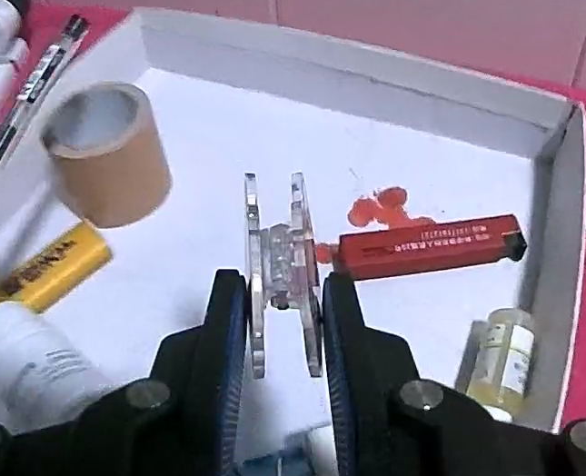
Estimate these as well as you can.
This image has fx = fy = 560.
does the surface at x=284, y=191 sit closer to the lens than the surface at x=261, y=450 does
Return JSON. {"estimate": false}
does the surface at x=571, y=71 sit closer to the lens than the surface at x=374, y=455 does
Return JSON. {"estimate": false}
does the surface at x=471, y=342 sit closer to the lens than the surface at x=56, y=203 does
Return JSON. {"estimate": true}
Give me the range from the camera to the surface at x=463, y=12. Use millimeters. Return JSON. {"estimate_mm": 297}
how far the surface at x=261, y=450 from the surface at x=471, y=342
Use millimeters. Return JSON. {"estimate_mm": 91}
